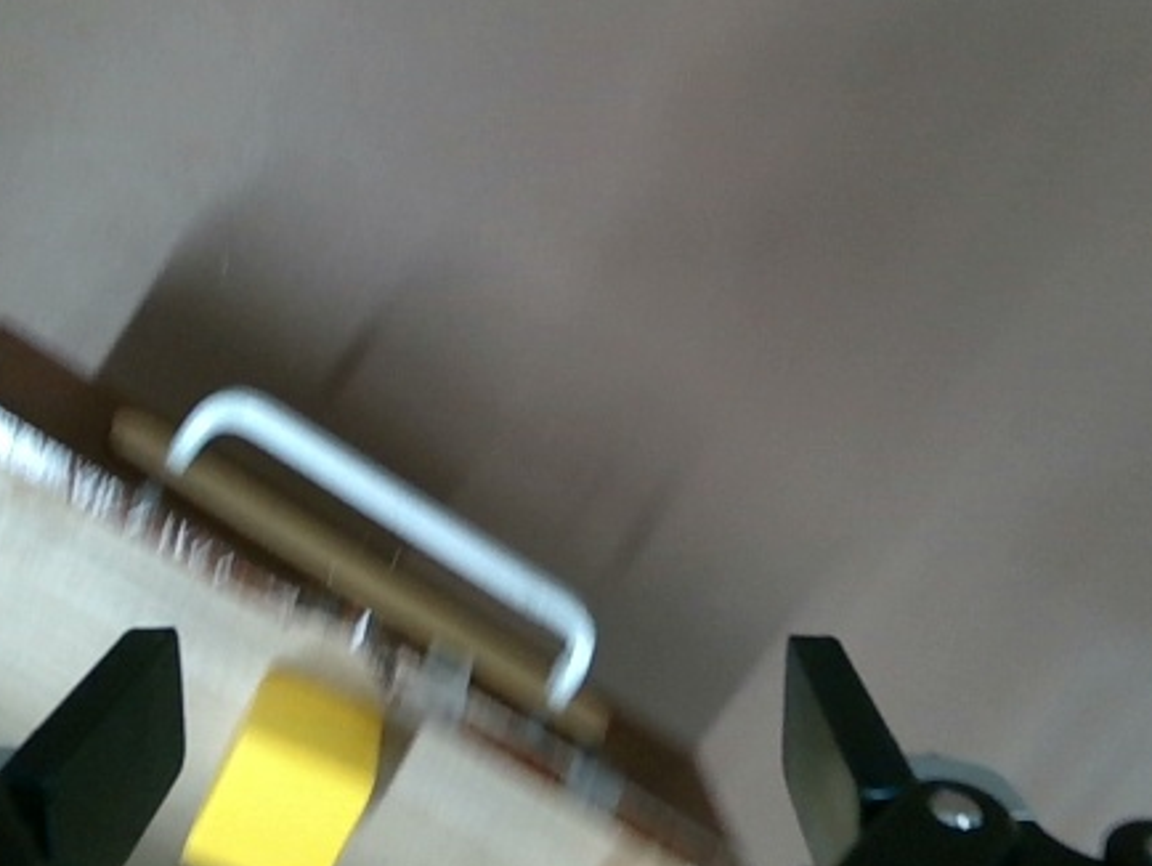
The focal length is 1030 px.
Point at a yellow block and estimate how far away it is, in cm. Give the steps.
Location: (293, 790)
Edge pixels: (227, 760), (356, 822)
Apparent size = √((356 − 227)² + (822 − 760)²) = 143 px
Real size ≈ 5.1 cm
Depth = focal length × real size / apparent size = 1030 × 5.1 / 143 = 36.7 cm
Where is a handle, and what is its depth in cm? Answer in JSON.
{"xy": [245, 415], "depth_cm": 35.1}
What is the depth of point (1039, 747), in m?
0.560
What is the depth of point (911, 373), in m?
0.521
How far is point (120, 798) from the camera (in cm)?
12.9
